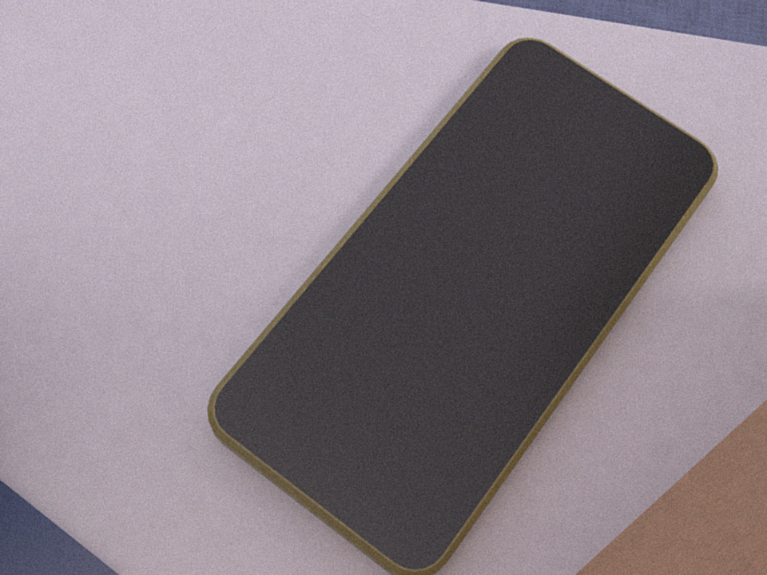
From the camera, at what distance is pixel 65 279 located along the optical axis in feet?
0.949

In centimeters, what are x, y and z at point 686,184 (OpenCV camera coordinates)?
(8.6, -2.9, 30.1)

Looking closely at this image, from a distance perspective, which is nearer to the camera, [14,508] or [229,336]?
[14,508]

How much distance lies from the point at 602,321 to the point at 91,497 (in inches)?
5.53

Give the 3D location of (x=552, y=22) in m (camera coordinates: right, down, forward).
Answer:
(0.052, -0.082, 0.329)

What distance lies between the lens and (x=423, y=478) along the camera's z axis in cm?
26.6

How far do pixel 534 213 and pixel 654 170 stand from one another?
3.8 cm

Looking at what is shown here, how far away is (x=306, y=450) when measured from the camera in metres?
0.267

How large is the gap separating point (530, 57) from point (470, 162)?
40mm

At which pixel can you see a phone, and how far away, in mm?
[462, 306], 284 mm

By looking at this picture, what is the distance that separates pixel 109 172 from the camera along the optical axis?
30.2 cm

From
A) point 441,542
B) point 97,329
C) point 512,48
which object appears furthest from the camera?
point 512,48

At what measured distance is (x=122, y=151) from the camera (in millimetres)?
304

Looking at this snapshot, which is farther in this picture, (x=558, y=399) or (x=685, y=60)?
(x=685, y=60)

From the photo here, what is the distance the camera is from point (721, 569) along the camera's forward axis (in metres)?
0.115

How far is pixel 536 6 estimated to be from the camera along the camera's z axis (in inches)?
57.64

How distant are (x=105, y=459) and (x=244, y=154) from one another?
94 millimetres

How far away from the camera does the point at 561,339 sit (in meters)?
0.282
